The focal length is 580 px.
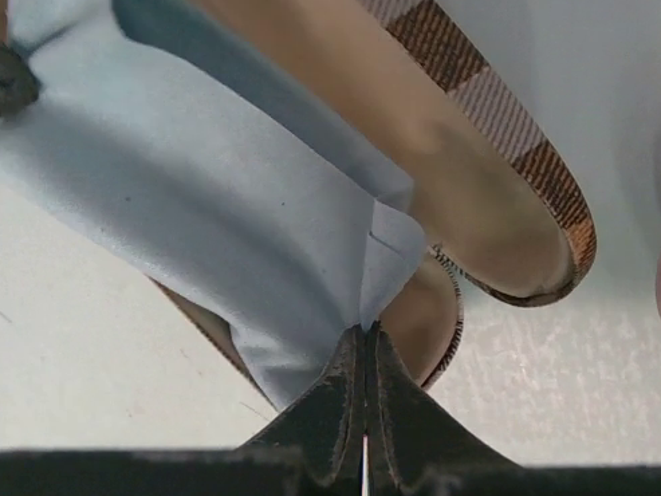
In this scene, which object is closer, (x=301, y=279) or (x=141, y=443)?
(x=301, y=279)

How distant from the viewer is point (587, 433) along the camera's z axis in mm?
162

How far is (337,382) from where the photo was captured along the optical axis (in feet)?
0.344

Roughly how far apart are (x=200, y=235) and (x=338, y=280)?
35 mm

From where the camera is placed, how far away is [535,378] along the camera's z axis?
16.4cm

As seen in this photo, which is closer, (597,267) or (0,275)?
(597,267)

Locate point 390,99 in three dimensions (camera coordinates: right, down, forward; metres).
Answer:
(0.016, -0.037, 0.148)

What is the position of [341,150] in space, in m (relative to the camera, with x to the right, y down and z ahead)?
(0.003, -0.024, 0.146)

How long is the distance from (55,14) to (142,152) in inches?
1.40

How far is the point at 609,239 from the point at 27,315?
0.787 ft

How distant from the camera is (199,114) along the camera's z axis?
0.142 meters

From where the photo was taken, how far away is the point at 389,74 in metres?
0.144

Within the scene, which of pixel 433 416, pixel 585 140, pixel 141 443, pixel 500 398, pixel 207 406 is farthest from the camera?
pixel 141 443

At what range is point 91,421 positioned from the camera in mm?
268

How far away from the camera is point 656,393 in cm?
14.9

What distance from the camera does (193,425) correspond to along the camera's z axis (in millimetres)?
237

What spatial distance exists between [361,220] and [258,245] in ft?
0.086

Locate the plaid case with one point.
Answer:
(471,90)
